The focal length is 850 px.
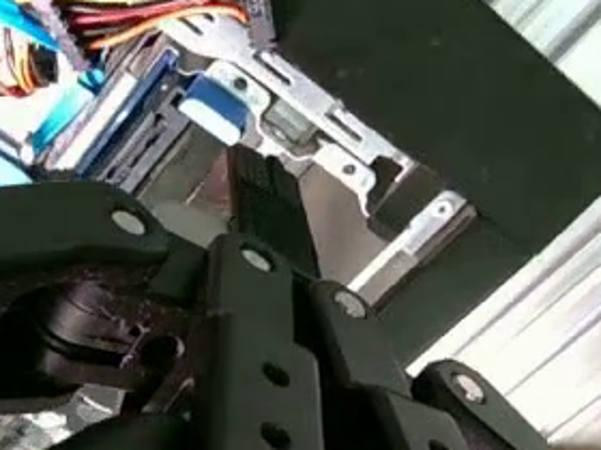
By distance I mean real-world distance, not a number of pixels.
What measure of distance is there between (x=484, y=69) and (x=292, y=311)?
89 millimetres

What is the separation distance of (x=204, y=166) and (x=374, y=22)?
6.1cm

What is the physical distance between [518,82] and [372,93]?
32 mm

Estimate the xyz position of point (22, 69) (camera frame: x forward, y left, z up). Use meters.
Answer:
(0.295, 0.099, 0.055)

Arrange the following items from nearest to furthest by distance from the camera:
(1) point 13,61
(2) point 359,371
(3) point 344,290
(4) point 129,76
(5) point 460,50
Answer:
(2) point 359,371 → (3) point 344,290 → (5) point 460,50 → (4) point 129,76 → (1) point 13,61

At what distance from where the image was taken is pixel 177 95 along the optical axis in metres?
0.216

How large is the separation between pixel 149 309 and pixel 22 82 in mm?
212

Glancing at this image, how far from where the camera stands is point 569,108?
7.96 inches

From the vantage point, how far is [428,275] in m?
0.221

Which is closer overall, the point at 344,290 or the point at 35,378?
the point at 35,378

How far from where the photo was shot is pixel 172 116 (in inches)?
8.54

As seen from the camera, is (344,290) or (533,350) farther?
(533,350)

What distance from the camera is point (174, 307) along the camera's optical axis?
11.7 cm

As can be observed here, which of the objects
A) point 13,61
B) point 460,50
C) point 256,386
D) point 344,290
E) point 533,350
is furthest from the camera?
point 533,350

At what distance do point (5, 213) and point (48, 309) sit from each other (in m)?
0.015

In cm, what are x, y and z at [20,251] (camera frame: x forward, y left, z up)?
(9.5, 3.2, -0.3)

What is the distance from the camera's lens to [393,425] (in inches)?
3.91

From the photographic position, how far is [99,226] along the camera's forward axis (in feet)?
0.361

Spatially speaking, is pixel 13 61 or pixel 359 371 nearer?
pixel 359 371

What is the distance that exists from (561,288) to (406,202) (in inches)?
9.61

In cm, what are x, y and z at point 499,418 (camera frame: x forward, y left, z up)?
(12.2, -2.8, -2.7)

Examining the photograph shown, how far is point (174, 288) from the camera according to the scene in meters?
0.120

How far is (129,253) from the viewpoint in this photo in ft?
0.366
